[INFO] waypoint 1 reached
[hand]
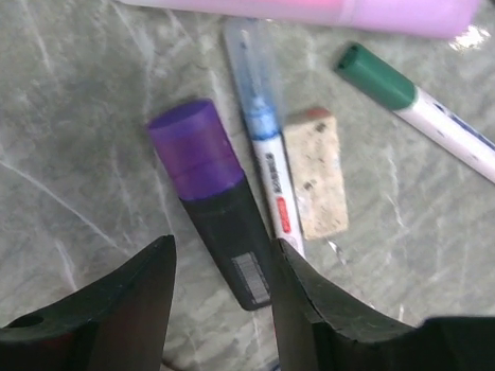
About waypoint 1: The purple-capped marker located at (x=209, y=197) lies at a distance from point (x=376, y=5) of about 8.6 cm.
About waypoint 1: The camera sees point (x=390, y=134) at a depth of 17.6 cm.
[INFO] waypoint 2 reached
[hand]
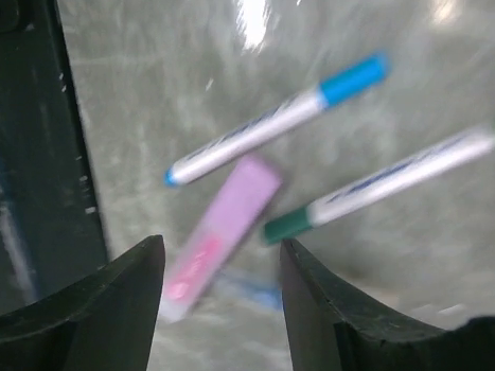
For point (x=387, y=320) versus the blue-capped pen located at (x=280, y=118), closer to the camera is point (x=387, y=320).
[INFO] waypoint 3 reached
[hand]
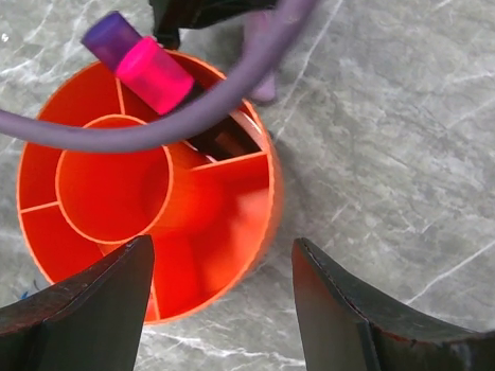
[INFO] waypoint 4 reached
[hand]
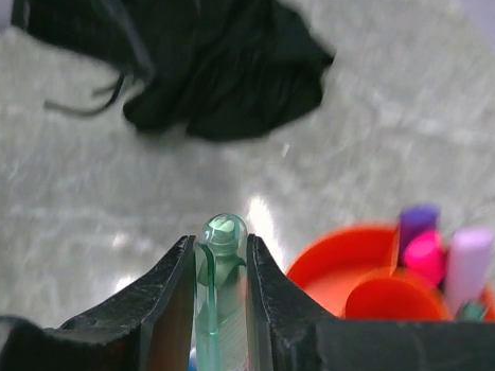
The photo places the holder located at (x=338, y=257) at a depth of 33.3 cm.
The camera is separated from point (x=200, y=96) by 46.7 cm.
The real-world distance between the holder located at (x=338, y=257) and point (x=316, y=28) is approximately 33.7 cm.
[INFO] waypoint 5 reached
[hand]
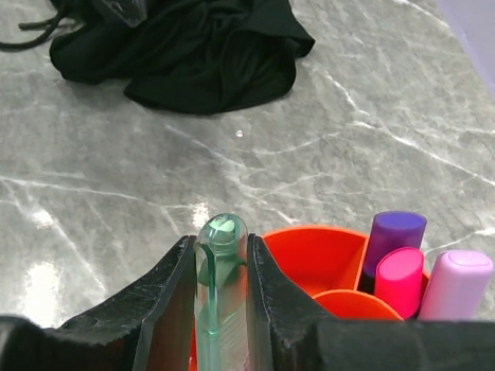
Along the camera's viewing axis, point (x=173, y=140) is 36.9 cm out.
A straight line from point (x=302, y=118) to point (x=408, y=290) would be 23.9 cm long.
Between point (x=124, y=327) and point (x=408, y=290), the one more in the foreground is point (x=124, y=327).
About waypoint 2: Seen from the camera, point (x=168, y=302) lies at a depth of 24.3 cm.
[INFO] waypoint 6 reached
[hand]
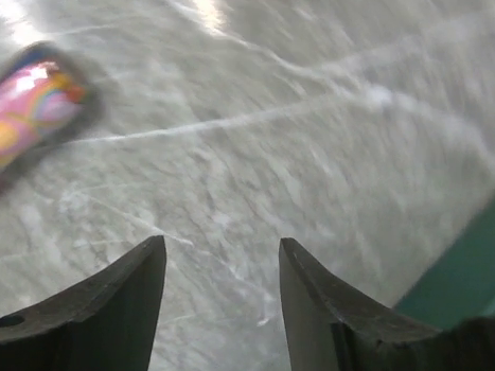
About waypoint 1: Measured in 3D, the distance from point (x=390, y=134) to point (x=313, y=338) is 13.0 cm.
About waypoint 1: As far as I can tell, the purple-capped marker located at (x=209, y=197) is 15.8 cm from the camera.
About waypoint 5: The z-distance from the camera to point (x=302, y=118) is 39.9 cm.
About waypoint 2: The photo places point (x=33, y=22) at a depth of 22.5 cm.
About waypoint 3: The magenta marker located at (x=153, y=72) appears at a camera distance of 20.6 cm.
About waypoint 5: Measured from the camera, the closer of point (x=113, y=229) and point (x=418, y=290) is point (x=418, y=290).
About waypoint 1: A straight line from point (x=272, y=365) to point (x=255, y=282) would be 8.1 cm long.
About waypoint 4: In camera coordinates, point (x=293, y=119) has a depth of 47.2 cm.
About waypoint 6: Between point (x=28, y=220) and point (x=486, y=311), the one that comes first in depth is point (x=486, y=311).
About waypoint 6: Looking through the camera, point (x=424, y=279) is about 31.2 cm away.
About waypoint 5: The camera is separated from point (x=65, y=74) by 35.8 cm.
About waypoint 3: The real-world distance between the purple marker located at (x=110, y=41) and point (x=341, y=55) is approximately 16.9 cm.
